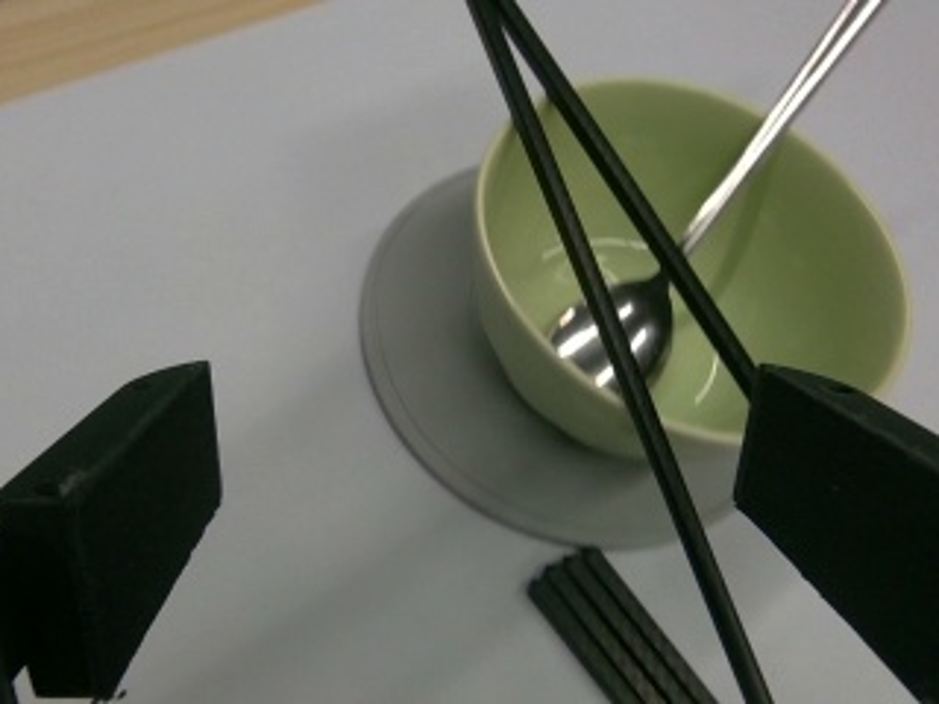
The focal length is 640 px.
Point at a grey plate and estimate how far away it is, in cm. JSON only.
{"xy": [561, 491], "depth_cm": 20.1}
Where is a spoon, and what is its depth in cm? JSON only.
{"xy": [641, 297], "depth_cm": 20.1}
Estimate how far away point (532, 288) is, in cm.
22.4
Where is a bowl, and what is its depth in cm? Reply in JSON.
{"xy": [796, 265], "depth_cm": 20.5}
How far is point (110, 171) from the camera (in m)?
0.244
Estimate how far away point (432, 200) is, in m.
0.251
